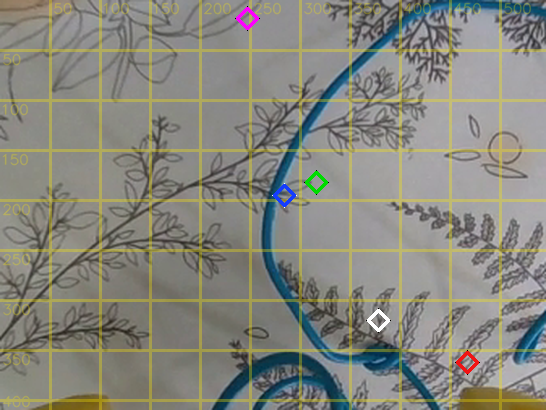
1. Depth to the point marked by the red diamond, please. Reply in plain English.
Estimated at 5.6 in.
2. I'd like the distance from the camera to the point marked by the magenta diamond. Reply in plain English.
Depth: 5.2 in.
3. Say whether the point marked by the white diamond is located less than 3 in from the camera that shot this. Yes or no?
no
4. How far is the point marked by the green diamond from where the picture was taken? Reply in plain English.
Roughly 5.4 in.
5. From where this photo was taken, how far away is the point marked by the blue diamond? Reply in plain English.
That's 5.4 in.
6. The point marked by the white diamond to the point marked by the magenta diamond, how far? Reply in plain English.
I'd say 2.8 in.
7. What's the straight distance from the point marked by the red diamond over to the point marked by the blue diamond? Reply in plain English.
It's about 2.2 in.
